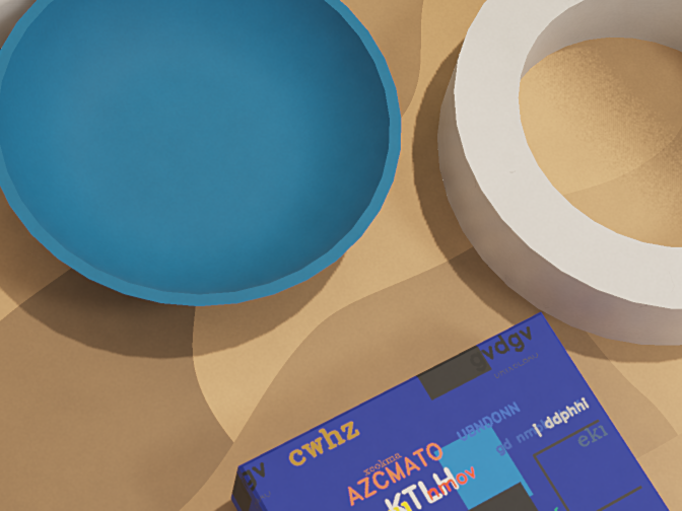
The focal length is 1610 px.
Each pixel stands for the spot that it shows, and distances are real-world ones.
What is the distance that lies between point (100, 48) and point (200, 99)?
1.14 inches

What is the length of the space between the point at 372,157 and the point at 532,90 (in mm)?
59

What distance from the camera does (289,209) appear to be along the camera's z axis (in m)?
0.410

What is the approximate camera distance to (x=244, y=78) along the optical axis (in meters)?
0.426

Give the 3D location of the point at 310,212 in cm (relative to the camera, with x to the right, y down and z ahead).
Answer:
(-0.8, -1.1, 40.8)

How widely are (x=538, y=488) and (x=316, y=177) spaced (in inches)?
4.01

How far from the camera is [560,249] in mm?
394

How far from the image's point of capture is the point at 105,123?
0.415 m

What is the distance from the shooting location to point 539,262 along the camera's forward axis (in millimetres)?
395

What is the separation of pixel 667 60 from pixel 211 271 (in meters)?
0.146

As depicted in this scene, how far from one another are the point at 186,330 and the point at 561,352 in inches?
3.63

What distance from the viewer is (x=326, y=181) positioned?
0.412 metres

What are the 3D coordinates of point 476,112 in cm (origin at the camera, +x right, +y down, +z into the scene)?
(3.4, -3.6, 40.7)

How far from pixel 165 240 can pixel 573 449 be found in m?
0.114

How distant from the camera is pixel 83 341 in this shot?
394 mm

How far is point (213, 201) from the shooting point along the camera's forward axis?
1.344 ft

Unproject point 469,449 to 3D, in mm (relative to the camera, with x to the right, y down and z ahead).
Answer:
(29, 44, 366)

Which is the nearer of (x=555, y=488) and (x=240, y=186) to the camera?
(x=555, y=488)

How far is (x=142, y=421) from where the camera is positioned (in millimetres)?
387
